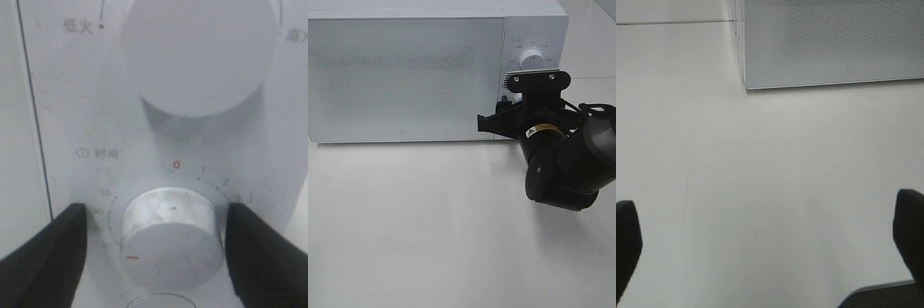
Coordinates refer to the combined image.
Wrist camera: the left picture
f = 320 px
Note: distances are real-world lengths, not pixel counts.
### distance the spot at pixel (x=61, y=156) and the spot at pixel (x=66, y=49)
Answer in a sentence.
The distance separating the spot at pixel (x=61, y=156) and the spot at pixel (x=66, y=49) is roughly 1.5 inches.

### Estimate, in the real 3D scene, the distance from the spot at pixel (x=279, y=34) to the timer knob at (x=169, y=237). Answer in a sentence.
The 3D distance between the spot at pixel (x=279, y=34) and the timer knob at (x=169, y=237) comes to 2.8 inches.

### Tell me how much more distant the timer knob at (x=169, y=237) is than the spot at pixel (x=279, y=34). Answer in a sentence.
The offset in depth of the timer knob at (x=169, y=237) relative to the spot at pixel (x=279, y=34) is 0.8 inches.

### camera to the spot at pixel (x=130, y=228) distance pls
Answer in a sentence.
The range from the camera to the spot at pixel (x=130, y=228) is 4.4 inches.

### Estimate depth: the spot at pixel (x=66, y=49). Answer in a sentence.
The distance from the camera to the spot at pixel (x=66, y=49) is 3.5 inches.

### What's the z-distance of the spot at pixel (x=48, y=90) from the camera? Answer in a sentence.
The photo places the spot at pixel (x=48, y=90) at a depth of 3.8 inches.

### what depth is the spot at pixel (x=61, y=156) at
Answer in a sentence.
In this image, the depth of the spot at pixel (x=61, y=156) is roughly 4.3 inches.

